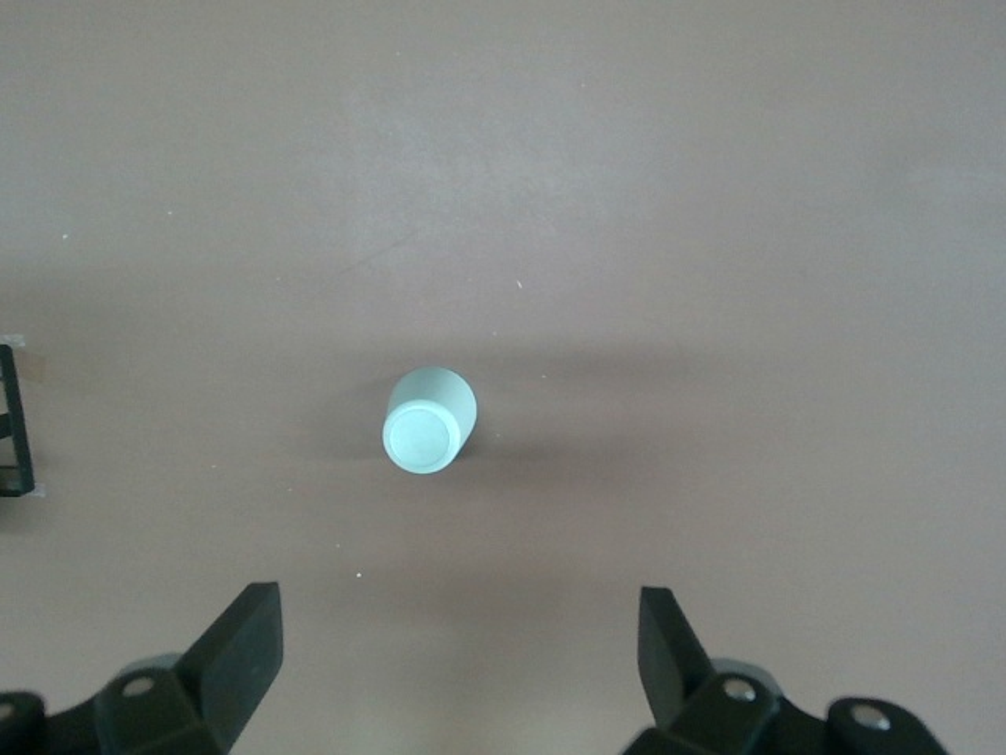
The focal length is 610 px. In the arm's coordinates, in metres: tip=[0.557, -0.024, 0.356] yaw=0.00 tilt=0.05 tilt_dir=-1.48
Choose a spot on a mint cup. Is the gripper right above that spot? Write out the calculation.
Mint cup: pixel (428, 422)
Spot straight below the gripper: (487, 378)
Gap right in the image ≈ -0.041 m
Gap up in the image ≈ -0.017 m
Image right, in the arm's axes = (cos(yaw), sin(yaw)) = (cos(0.00), sin(0.00)) = (1.000, 0.000)
Image up, in the arm's axes = (-sin(yaw), cos(yaw)) = (0.000, 1.000)
Move = gap right × image right + gap up × image up = -0.041 × (1.000, 0.000) + (-0.017) × (0.000, 1.000) = (-0.041, -0.017) m
Goal = tip + move = (0.557, -0.024) + (-0.041, -0.017) = (0.516, -0.041) m
Distance to move = √((-0.041)² + (-0.017)²) = 0.044 m
Lined up (within 0.02 m)? 0.044 ≥ 0.02, so no
